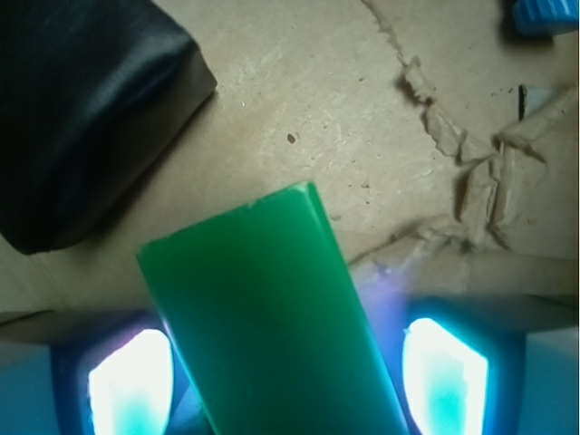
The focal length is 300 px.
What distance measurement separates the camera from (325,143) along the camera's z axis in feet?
0.203

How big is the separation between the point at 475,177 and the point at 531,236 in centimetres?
1.9

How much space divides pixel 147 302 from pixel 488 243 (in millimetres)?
74

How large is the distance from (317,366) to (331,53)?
0.060 m

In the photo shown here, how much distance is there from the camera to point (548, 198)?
0.202 feet

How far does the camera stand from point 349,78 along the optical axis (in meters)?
0.062

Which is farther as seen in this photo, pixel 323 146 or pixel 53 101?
pixel 323 146

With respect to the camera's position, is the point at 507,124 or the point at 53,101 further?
the point at 507,124

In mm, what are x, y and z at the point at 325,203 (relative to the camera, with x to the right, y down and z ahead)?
(10, -4, 62)

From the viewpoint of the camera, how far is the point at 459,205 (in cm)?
6.2

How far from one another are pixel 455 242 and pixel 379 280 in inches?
0.72

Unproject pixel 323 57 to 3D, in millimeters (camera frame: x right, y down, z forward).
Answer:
(10, -34, 61)

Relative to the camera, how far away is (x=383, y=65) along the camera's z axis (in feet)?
0.203

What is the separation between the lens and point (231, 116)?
0.061m

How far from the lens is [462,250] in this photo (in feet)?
0.205

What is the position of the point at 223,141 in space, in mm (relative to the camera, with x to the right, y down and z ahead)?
(-11, -16, 61)

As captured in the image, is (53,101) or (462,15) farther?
(462,15)

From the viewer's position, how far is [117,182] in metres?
0.051

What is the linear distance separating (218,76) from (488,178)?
6.1cm

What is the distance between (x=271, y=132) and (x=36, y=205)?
4.3cm

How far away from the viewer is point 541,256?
0.062m
